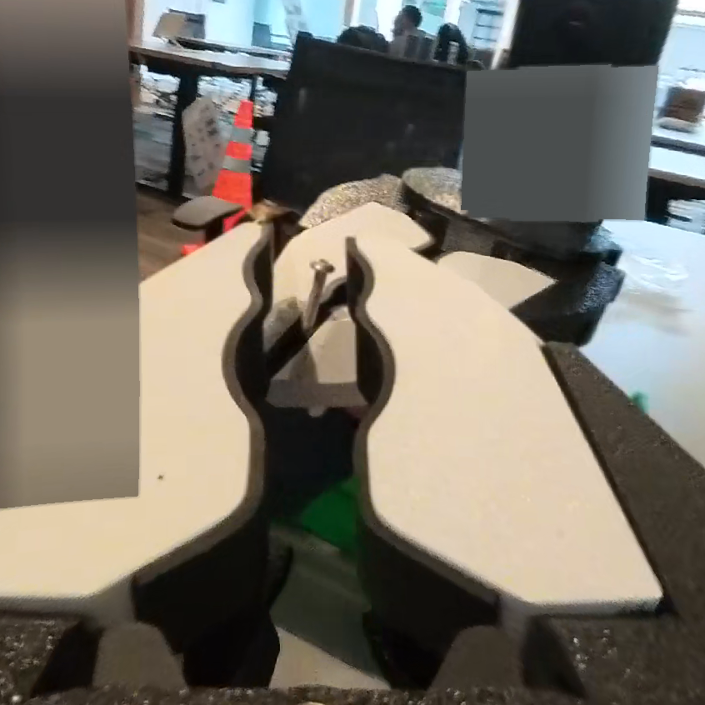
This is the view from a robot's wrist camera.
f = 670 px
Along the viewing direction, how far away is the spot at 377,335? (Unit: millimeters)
98 millimetres

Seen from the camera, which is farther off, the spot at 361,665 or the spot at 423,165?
The spot at 423,165

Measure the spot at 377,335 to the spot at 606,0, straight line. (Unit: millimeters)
155 millimetres

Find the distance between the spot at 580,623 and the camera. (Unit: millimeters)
65 millimetres

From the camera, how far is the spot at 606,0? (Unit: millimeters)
192 millimetres

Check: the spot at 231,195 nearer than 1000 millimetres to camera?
No

